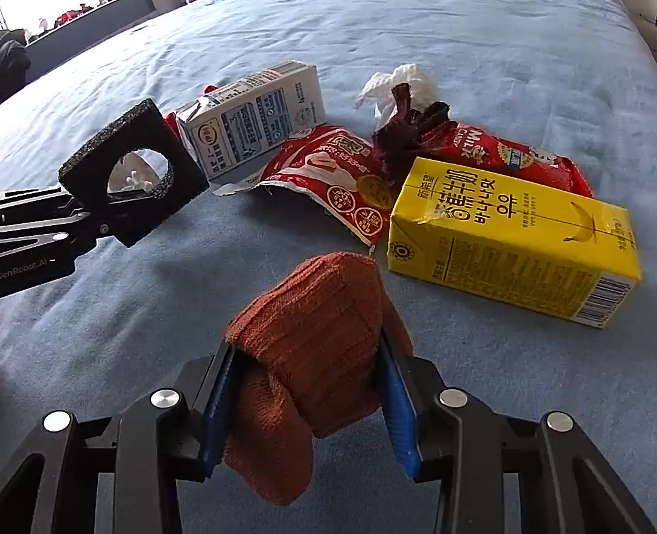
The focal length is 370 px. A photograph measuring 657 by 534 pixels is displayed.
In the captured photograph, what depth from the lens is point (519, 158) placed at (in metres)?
0.190

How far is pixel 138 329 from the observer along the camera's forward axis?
0.175m

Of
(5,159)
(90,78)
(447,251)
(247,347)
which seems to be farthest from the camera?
(90,78)

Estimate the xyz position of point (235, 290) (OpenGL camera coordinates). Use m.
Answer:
(-0.048, -0.012, -0.187)

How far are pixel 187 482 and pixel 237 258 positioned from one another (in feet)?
0.400

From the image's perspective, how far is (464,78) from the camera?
329mm

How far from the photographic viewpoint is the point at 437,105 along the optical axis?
23.1cm

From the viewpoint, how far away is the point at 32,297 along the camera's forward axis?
0.670ft

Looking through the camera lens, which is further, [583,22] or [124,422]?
[583,22]

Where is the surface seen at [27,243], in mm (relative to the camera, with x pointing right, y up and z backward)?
(-137, 8, -128)

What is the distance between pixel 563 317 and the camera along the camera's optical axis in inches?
5.92

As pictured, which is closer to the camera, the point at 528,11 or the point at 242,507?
the point at 242,507

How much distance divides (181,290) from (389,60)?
1.168 feet

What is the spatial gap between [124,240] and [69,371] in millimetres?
83

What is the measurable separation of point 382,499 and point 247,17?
0.931 m

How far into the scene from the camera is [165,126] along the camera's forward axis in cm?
17.0

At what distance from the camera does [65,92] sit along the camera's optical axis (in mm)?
652

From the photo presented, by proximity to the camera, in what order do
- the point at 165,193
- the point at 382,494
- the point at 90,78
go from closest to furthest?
1. the point at 382,494
2. the point at 165,193
3. the point at 90,78

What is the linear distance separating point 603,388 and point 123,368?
0.226 meters

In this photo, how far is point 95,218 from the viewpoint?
0.166 meters

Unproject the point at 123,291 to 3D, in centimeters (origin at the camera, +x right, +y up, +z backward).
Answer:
(-12.0, -1.7, -19.6)

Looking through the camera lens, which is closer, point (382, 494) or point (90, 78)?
point (382, 494)

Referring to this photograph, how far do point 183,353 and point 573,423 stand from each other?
0.518 ft
